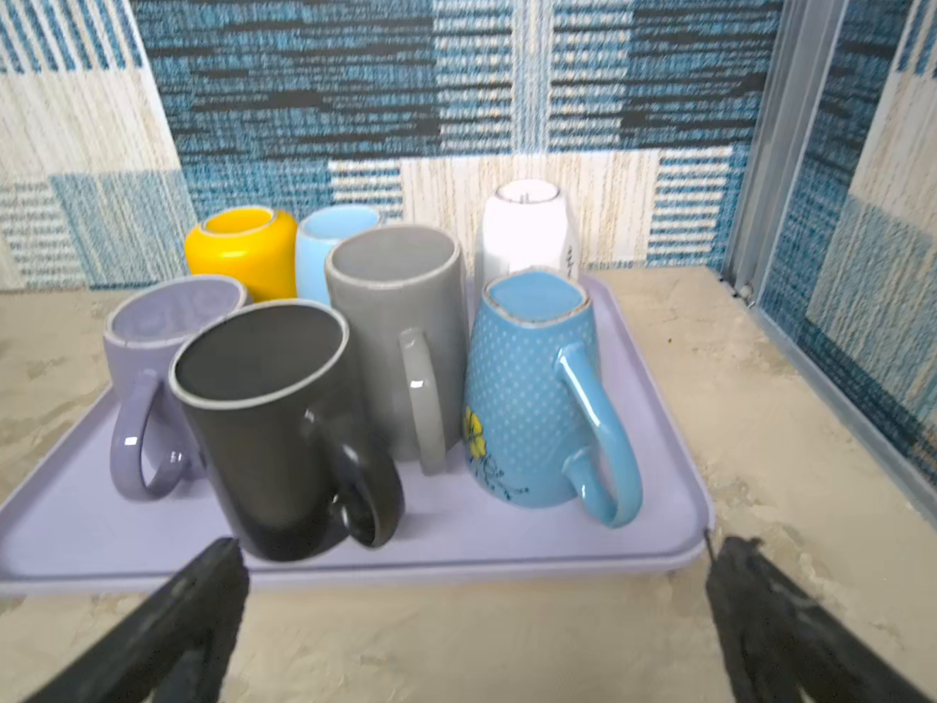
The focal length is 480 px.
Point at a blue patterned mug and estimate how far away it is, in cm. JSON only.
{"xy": [541, 415], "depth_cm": 23.5}
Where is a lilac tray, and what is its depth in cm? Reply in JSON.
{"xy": [65, 539], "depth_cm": 25.7}
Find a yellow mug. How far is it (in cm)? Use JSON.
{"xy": [240, 244], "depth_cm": 32.5}
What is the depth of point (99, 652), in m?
0.065
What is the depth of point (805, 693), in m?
0.069
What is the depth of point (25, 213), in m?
0.475
